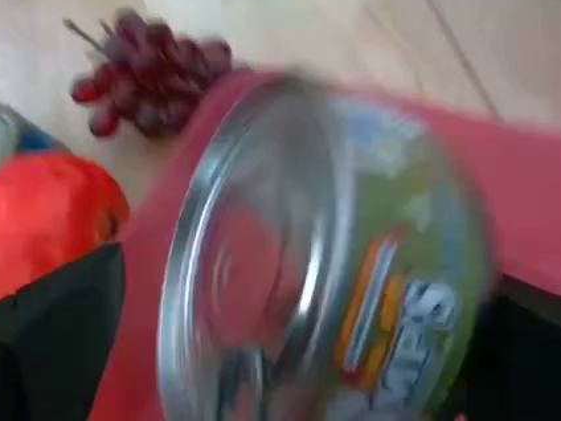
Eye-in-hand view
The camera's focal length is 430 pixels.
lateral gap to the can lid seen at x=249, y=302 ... Left: 0.2 inches
